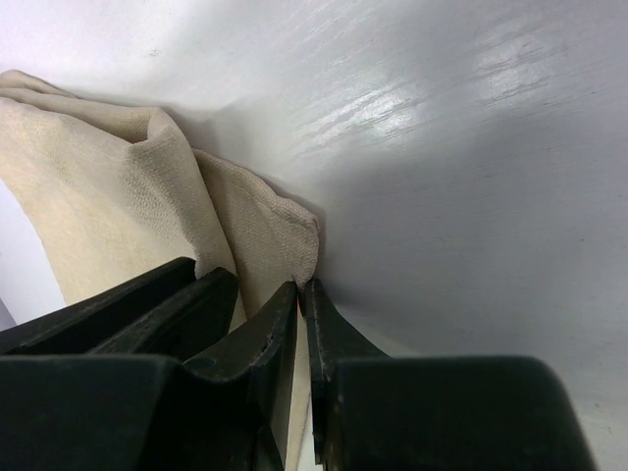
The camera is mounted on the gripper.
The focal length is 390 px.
> How much distance separates the camera from the spot at (229,214)?
15.3 cm
> From where this photo was taken, how far away is the spot at (612,299)?
8.9 cm
> is the spot at (474,210) more distant from the lens than the spot at (31,221)
no
> Range to the spot at (316,22)?
10.5 cm
> how far away is the spot at (593,432) from the spot at (31,221)
36.0 cm
> The spot at (593,432) or the spot at (211,129): which one is farther away from the camera?
the spot at (211,129)
> What distance separates the spot at (316,22) from the spot at (211,129)?
6.0 cm
